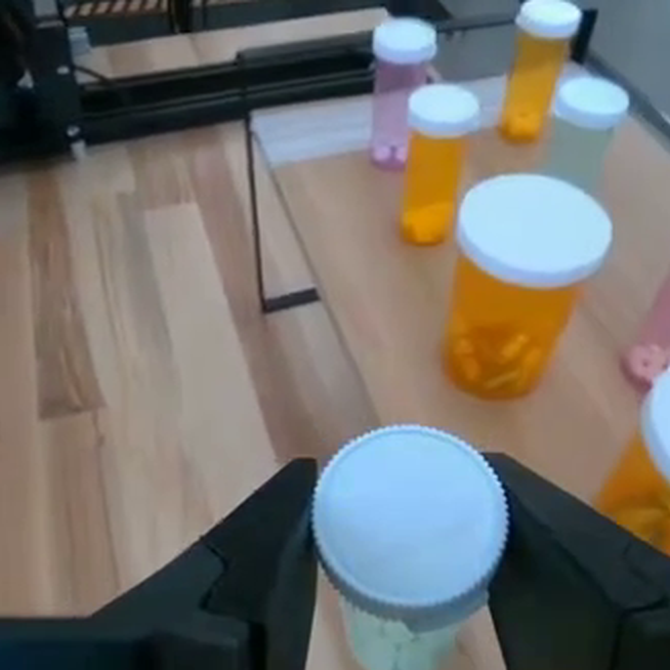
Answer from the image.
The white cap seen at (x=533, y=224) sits 196 mm from the camera.
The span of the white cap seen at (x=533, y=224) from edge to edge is 45 mm.
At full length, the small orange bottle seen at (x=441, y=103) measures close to 63 mm.
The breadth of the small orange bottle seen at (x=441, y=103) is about 22 mm.
